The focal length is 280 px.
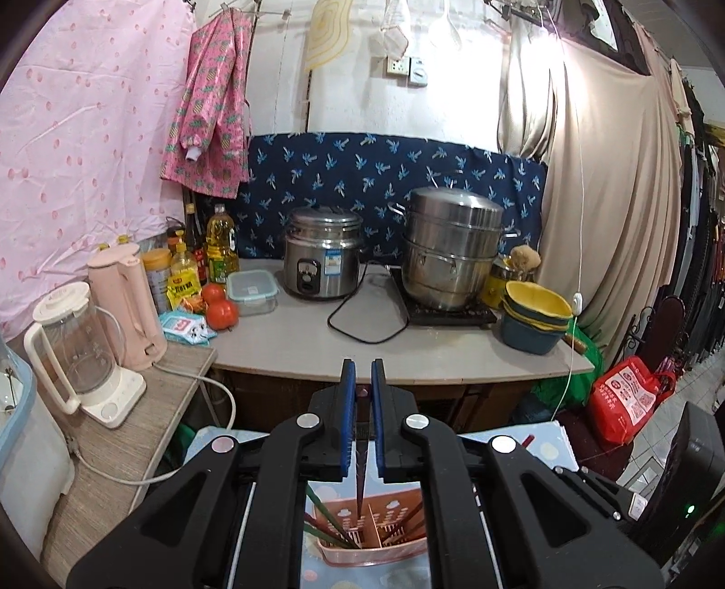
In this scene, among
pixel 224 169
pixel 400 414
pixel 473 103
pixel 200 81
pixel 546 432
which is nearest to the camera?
pixel 400 414

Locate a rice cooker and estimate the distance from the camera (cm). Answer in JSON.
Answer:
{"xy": [323, 254], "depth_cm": 77.6}

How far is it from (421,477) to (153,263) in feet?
2.754

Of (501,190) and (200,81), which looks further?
(501,190)

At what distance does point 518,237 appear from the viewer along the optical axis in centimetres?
95.8

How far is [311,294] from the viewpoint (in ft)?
2.697

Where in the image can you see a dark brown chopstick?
[361, 480]

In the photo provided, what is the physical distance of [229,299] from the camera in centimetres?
69.7

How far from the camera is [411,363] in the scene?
2.088 ft

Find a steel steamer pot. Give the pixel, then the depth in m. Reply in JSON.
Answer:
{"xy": [449, 254], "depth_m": 0.692}

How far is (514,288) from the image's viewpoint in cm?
77.4

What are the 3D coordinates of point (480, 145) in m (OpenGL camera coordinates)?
(0.506, 0.641, -1.007)

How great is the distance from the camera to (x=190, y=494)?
0.048 m

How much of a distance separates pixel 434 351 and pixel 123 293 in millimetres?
710

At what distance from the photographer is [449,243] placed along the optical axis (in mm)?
683

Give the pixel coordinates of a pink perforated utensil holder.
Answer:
(372, 542)

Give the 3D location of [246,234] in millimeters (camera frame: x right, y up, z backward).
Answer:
(-490, 248, -1082)

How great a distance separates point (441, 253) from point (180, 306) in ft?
2.385

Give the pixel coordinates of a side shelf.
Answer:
[113,453]

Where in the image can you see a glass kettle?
(81,354)

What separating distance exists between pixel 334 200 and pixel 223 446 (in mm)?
1009

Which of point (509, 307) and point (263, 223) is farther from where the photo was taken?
point (263, 223)

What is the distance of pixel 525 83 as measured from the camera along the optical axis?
735 mm
